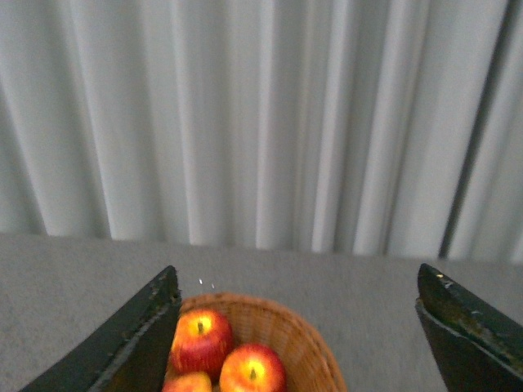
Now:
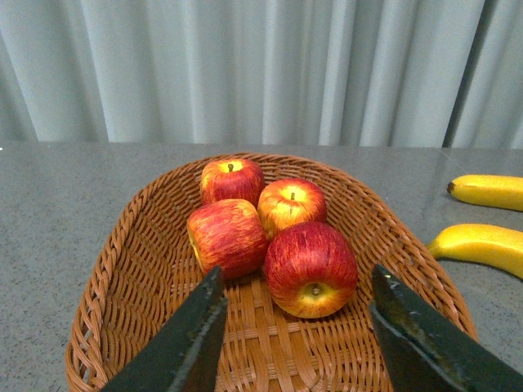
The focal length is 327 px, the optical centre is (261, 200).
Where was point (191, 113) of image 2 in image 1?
[188, 217]
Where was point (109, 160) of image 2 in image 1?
[106, 266]
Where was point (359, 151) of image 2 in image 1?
[351, 262]
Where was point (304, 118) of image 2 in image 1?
[298, 224]
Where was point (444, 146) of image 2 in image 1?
[441, 256]
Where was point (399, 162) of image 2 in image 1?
[389, 281]
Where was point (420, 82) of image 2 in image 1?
[412, 198]
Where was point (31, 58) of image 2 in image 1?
[46, 167]
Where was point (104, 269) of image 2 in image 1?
out of view
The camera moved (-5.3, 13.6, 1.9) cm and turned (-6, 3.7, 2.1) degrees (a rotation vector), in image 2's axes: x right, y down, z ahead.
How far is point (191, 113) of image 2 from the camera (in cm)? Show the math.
Same point in image 1: (188, 217)
Lens distortion: small
With the camera's turn undone = (188, 217) rotated by (6, -3.7, -2.1) degrees = (166, 186)
Parallax in y = 186 - 113 = 73 px
Pixels from centre = 186 - 200 = -14 px
Depth = (focal length * move down - pixels from centre * move ahead) / parallax = (327 * 13.6 - (-14) * 1.9) / 73 = (4447.2 - (-26.6)) / 73 = 4473.8 / 73 = 61.3 cm
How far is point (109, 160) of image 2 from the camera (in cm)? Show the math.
Same point in image 1: (106, 266)
Lens distortion: small
With the camera's turn undone = (106, 266) rotated by (6, -3.7, -2.1) degrees = (84, 239)
Parallax in y = 239 - 160 = 79 px
Pixels from centre = 239 - 200 = 39 px
Depth = (focal length * move down - pixels from centre * move ahead) / parallax = (327 * 13.6 - 39 * 1.9) / 79 = (4447.2 - 74.1) / 79 = 4373.1 / 79 = 55.4 cm
